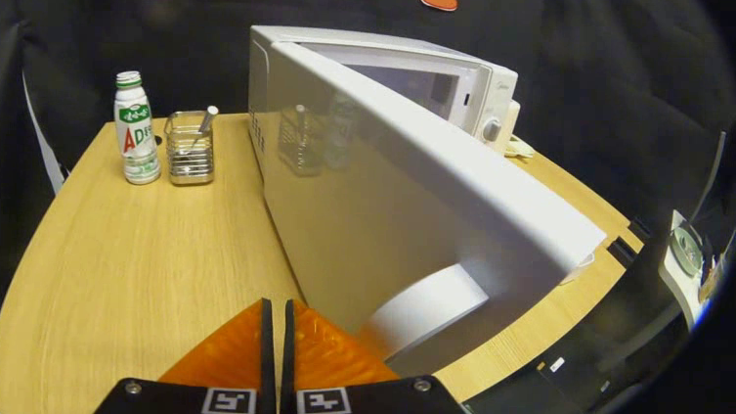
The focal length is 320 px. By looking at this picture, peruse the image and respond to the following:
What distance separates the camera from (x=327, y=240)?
0.789ft

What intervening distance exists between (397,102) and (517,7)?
117.4cm

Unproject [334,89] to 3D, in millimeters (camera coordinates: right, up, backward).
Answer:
(-18, 86, -193)

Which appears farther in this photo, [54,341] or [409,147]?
[54,341]

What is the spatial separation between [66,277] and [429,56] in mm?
549

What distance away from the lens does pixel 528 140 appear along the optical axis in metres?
1.25

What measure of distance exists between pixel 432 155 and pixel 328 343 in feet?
0.31

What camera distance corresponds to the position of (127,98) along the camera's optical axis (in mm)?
307

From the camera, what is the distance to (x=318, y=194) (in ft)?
0.81

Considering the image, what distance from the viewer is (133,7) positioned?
0.46 meters

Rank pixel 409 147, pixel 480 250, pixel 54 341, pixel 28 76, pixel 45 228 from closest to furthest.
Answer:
pixel 480 250
pixel 409 147
pixel 54 341
pixel 45 228
pixel 28 76

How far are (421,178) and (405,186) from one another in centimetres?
1.3

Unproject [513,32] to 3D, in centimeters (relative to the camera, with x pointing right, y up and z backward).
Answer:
(60.0, 68.0, -92.9)

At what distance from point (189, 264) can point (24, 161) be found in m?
0.69

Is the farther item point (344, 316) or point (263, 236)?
point (263, 236)

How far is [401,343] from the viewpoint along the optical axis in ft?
0.37

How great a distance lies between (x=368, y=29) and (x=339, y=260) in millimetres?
790

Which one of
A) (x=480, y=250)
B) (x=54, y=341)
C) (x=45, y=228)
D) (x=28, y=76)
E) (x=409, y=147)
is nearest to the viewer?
(x=480, y=250)

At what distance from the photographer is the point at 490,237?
0.11 meters

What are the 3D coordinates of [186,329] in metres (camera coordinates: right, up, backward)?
(-0.158, -0.139, -0.245)

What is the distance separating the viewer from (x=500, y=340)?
31.4cm

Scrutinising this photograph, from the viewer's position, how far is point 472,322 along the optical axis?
0.12 meters

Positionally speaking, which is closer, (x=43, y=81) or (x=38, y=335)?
(x=38, y=335)
